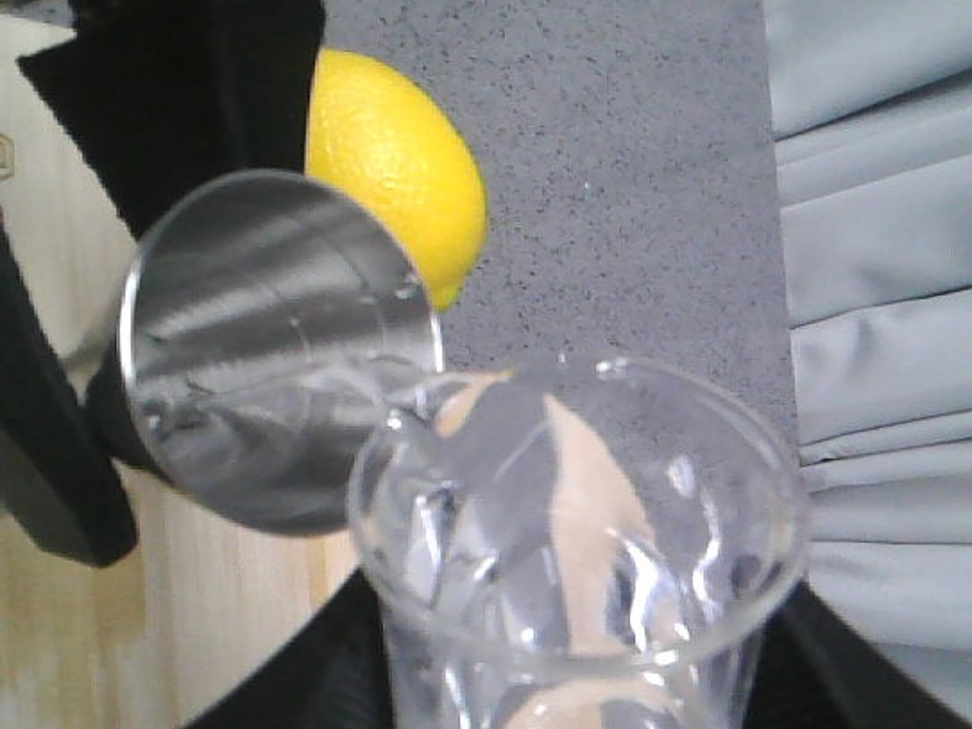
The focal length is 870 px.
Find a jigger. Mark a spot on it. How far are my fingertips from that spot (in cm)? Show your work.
Where the fingertips would meet: pixel (585, 623), depth: about 11.7 cm
Jigger: pixel (264, 280), depth: about 11.8 cm
Ahead = object depth - fingertip depth = 11.8 - 11.7 = 0.1 cm
Right of the fingertips: about -4.3 cm
Down from the fingertips: about -4.6 cm
Distance = sqrt(ahead^2 + right^2 + down^2) = sqrt(0.1^2 + (-4.3)^2 + (-4.6)^2) = 6.3 cm
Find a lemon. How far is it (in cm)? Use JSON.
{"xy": [383, 144], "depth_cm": 24.8}
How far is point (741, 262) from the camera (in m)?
0.539
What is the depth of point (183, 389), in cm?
11.5
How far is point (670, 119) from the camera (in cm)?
49.3
